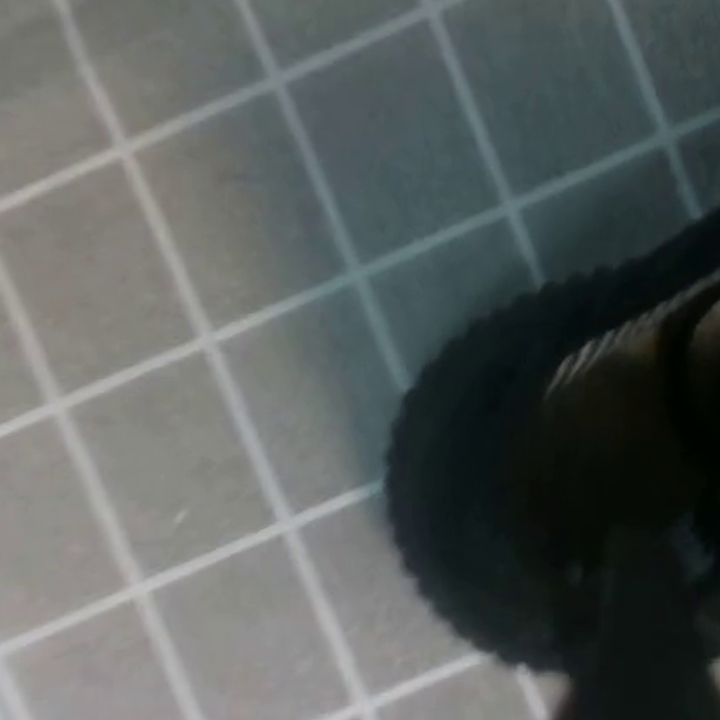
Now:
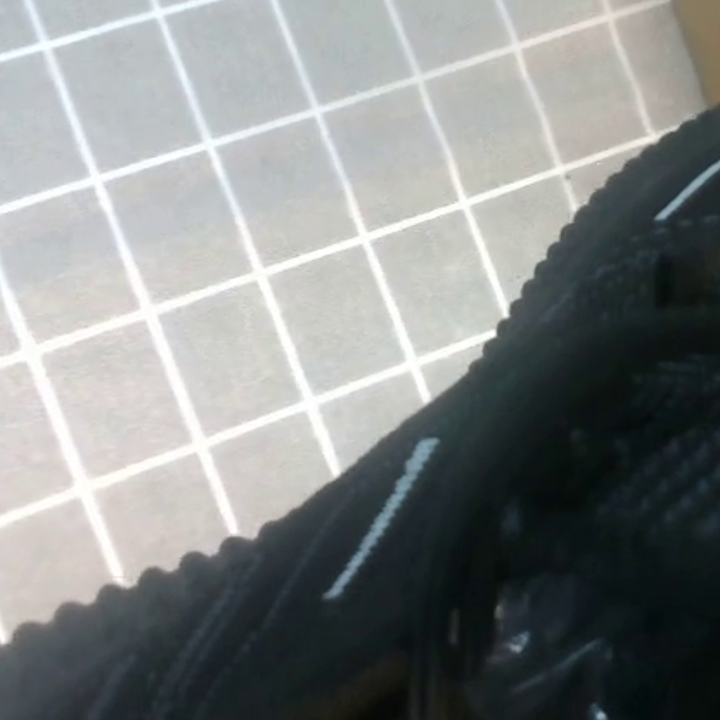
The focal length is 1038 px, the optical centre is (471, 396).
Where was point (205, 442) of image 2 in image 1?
[509, 203]
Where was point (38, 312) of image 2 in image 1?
[274, 23]
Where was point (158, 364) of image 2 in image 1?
[439, 90]
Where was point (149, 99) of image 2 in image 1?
out of view
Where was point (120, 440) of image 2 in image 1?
[394, 205]
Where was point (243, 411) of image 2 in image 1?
[561, 155]
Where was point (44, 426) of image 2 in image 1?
[293, 189]
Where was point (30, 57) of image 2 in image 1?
out of view
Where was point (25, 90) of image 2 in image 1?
out of view
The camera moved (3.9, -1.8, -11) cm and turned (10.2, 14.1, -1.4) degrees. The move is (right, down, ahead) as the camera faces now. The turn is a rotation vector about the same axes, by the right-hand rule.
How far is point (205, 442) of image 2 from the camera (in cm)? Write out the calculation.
Same point in image 1: (509, 203)
Lens distortion: small
Corrected for the turn = (509, 203) rotated by (-10.2, -14.1, 1.4) degrees = (254, 387)
Shift in y = 387 - 442 = -55 px
Pixels from centre = 387 - 396 = -9 px
Depth = (focal length * move down - pixels from centre * move ahead) / shift = (1038 * (-1.8) - (-9) * (-11)) / (-55) = (-1868.4 - 99) / (-55) = -1967.4 / (-55) = 35.8 cm
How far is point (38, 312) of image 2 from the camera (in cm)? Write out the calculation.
Same point in image 1: (274, 23)
Lens distortion: small
Corrected for the turn = (274, 23) rotated by (-10.2, -14.1, 1.4) degrees = (15, 193)
Shift in y = 193 - 312 = -119 px
Pixels from centre = 193 - 396 = -203 px
Depth = (focal length * move down - pixels from centre * move ahead) / shift = (1038 * (-1.8) - (-203) * (-11)) / (-119) = (-1868.4 - 2233) / (-119) = -4101.4 / (-119) = 34.5 cm
